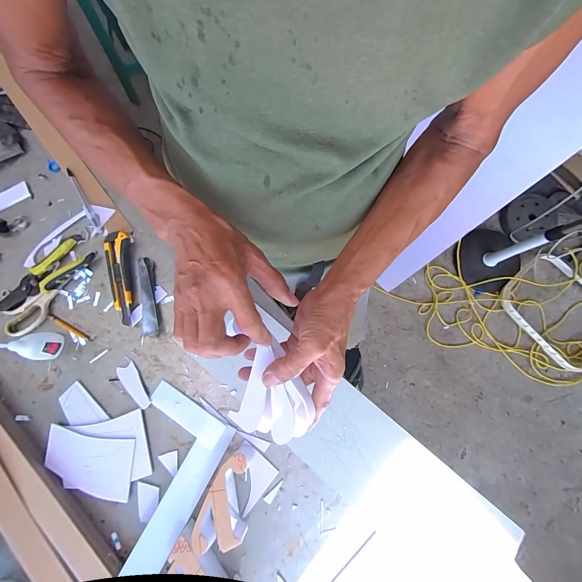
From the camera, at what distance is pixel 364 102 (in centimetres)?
23.2

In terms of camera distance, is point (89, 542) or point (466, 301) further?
point (466, 301)

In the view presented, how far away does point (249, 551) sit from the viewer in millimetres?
443

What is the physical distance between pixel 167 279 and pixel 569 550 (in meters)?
1.700

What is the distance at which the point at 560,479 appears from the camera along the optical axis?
1.160 meters

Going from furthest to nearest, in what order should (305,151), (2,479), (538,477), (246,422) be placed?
(538,477)
(2,479)
(246,422)
(305,151)

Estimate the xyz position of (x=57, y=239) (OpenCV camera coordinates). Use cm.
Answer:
(-42.7, -9.3, 54.0)

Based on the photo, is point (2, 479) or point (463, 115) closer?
point (463, 115)

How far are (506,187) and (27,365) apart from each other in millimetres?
1072

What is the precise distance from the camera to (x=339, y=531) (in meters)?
0.450

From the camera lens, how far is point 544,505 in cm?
113.6

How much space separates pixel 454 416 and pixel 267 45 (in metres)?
1.363

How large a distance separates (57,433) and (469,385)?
1.339 metres

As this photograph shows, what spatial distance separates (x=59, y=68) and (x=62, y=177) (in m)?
0.350

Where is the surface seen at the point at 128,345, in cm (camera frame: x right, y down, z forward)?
(-27.8, 9.3, 50.4)

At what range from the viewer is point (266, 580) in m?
0.440

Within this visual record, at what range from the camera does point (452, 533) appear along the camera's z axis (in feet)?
1.449

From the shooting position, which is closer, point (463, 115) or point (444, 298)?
point (463, 115)

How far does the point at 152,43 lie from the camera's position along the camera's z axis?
20.7 cm

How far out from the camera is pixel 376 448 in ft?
1.527

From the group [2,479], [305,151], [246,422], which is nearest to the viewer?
[305,151]

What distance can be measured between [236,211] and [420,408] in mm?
1166

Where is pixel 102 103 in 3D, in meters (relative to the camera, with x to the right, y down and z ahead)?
(-0.191, -0.190, 0.300)
